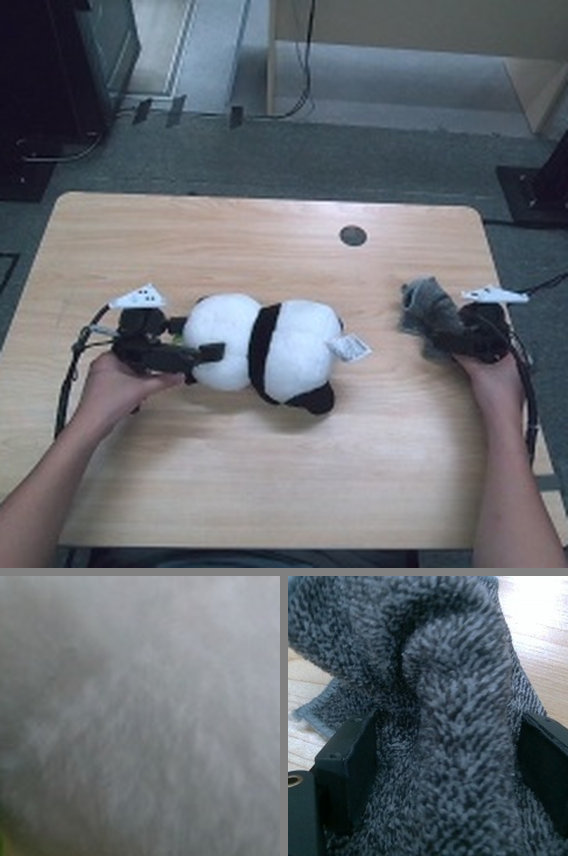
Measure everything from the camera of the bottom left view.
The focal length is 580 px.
- Measure the straight-line distance from the panda seen at <214, 681> to the spot at <166, 825>. Round it.
- 0.02 meters.
- If you stretched a string from the spot at <182, 843> straight to the spot at <62, 686>, how long would it be? Round it.
- 0.03 meters.
- What's the z-distance of the panda seen at <214, 681> from the camera? Round it.
- 0.08 meters.
